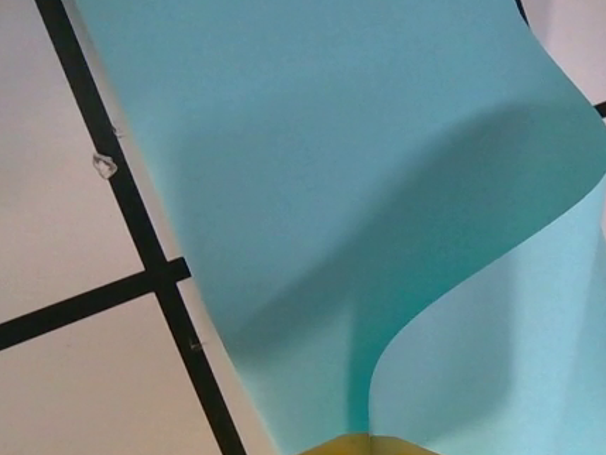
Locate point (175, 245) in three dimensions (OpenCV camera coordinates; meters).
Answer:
(-0.022, 0.003, 0.101)

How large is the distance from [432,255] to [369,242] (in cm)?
1.5

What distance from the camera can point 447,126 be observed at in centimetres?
12.3

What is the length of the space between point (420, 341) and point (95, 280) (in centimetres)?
6.3

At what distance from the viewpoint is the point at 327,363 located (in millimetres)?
107

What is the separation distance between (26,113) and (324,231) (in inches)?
2.14

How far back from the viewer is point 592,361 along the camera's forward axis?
128mm

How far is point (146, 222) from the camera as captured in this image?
0.100 meters

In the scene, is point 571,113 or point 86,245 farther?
point 571,113

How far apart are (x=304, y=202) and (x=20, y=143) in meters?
0.049

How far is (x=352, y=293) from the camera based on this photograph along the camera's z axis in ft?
0.362

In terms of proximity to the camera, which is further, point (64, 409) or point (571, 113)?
point (571, 113)

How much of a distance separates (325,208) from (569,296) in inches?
2.55

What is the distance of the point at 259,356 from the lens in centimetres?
10.3

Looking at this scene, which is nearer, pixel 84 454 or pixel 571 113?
pixel 84 454

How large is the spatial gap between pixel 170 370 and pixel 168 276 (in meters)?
0.016

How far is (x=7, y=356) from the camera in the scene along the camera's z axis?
0.091 metres

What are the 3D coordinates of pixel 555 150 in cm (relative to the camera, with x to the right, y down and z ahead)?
(6.2, -1.9, 13.2)

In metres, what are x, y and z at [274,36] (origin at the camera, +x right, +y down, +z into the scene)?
(-0.005, -0.037, 0.112)

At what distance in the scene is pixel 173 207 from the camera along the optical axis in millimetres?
102

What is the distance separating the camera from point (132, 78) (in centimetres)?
10.2
